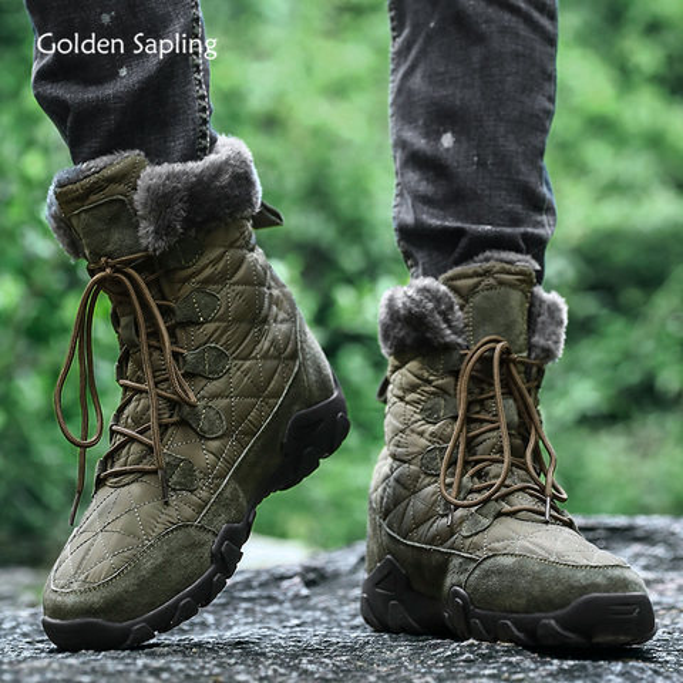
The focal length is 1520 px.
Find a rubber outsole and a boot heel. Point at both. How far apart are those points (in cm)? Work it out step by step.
Rubber outsole: pixel (228, 544), depth: about 95.7 cm
Boot heel: pixel (313, 437), depth: about 103.4 cm
Offset in the image plane: about 8.1 cm
Depth offset = 103.4 - 95.7 = 7.7 cm
Total distance = sqrt(offset in the image plane^2 + depth offset^2) = sqrt(8.1^2 + 7.7^2) = 11.2 cm
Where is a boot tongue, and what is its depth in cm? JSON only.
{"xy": [104, 209], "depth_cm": 94.2}
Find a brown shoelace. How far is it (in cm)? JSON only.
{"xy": [151, 387], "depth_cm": 95.5}
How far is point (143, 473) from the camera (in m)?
0.953
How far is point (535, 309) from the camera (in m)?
1.030
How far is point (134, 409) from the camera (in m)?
0.974
